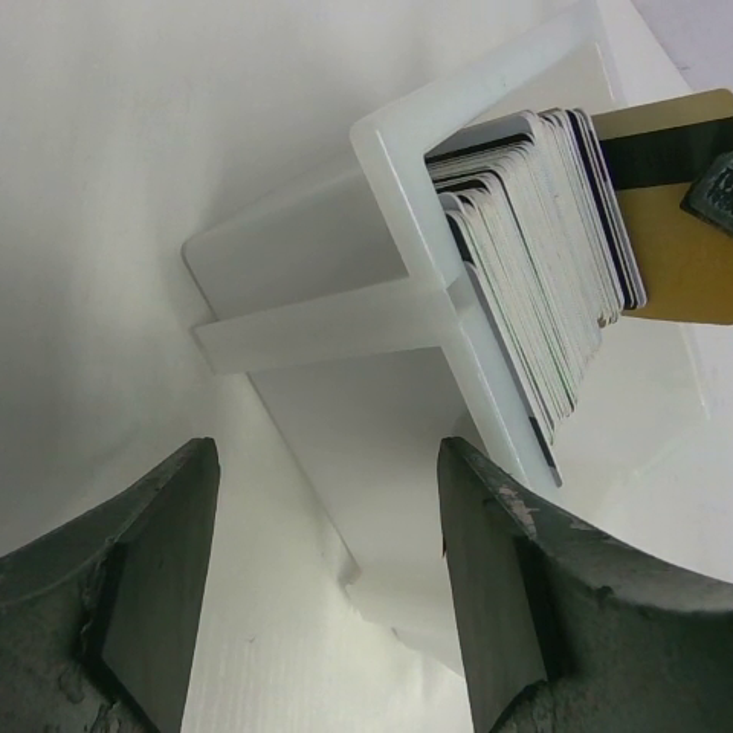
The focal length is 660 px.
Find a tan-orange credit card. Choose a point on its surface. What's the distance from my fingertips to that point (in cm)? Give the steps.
Where the fingertips would meet: pixel (327, 451), depth ≈ 14.9 cm
Tan-orange credit card: pixel (665, 138), depth ≈ 14.9 cm
Forward = object depth − fingertip depth = 14.9 − 14.9 = 0.0 cm
Right of the fingertips ≈ 7.7 cm
Down from the fingertips ≈ -7.1 cm
Straight-line distance = √(forward² + right² + down²) = √(0.0² + 7.7² + (-7.1)²) = 10.5 cm
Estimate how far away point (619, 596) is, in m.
0.06
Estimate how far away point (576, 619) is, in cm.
6.6
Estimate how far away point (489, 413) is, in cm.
12.6
